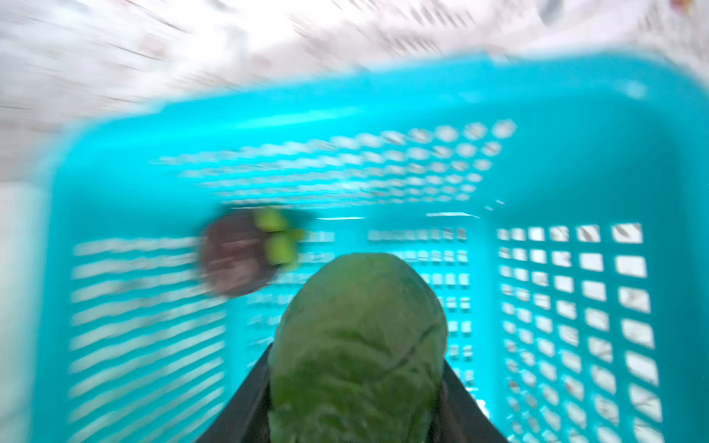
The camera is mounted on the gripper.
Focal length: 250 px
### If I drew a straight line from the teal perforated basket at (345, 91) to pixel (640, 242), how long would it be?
Somewhere around 121 mm.

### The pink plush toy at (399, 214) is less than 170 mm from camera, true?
I can't tell, because I don't see any pink plush toy.

